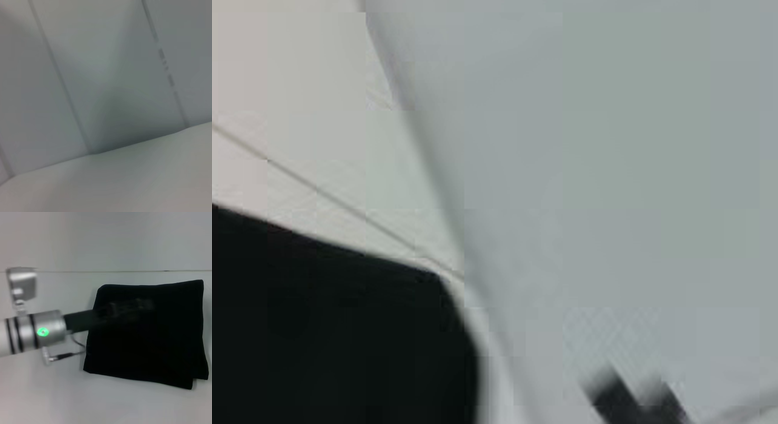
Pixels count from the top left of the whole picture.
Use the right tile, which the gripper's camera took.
What depth would a depth sensor at the camera report for point (245, 89) in cm? Answer: 53.8 cm
Quick one: depth of point (362, 157) in cm? Answer: 69.0 cm
ok so point (251, 106) and point (613, 8), which one is further away from the camera in this shot Answer: Point (613, 8)
Please report the distance between the lens and point (588, 229). Answer in cm. Answer: 80.3 cm
